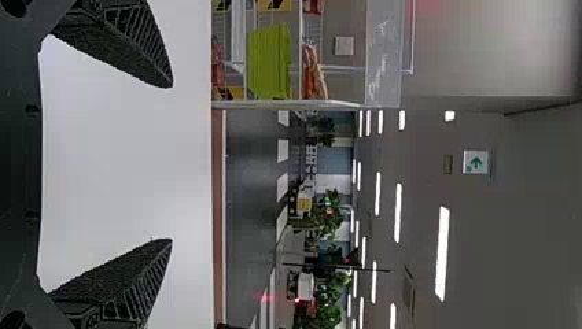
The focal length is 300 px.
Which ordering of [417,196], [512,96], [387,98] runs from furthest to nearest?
[417,196]
[512,96]
[387,98]

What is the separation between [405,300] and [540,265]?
3.516 meters

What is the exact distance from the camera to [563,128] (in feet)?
6.717

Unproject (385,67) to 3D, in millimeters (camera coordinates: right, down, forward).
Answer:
(509, -519, 1610)

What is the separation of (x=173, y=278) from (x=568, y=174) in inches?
101.27

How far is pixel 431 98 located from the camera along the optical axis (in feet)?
6.720

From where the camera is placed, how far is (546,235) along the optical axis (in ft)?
7.162

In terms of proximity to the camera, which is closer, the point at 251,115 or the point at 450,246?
the point at 450,246

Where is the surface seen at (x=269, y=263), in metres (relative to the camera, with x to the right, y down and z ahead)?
(-0.406, 1.904, 5.605)

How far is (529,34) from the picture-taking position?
1881 millimetres

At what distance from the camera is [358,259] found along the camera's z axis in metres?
7.304

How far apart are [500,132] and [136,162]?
320.3 cm

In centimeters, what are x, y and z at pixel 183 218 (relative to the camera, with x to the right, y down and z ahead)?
(-18.5, 9.5, 50.8)

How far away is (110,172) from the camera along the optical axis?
33.5 cm

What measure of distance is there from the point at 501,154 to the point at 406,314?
3739 mm

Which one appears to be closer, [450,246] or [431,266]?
[450,246]

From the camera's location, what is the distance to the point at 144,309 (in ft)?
0.486

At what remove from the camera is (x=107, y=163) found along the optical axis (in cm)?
33.0

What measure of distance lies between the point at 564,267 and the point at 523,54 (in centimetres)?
148.3

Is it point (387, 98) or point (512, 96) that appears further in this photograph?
point (512, 96)

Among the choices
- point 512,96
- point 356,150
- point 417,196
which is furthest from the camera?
point 356,150

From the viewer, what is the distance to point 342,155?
25.684 ft

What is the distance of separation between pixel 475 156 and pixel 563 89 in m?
1.017
